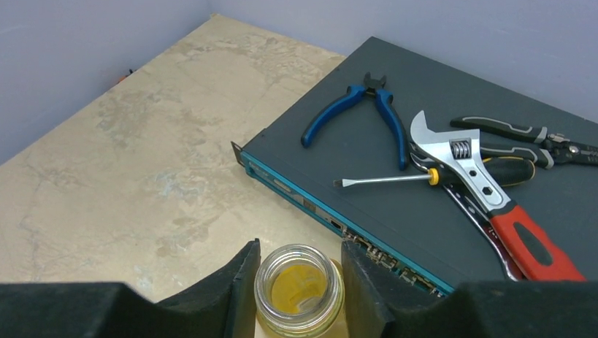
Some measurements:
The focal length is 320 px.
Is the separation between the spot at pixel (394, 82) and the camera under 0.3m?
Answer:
no
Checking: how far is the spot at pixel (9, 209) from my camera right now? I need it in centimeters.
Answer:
I'd say 38.6cm.
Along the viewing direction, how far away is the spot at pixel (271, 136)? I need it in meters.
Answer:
The spot at pixel (271, 136) sits about 0.377m away.
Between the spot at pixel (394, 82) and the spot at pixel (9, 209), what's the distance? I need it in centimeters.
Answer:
My estimate is 50.5cm.
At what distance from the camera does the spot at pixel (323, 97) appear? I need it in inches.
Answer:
About 16.1in.
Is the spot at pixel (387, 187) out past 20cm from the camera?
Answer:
yes
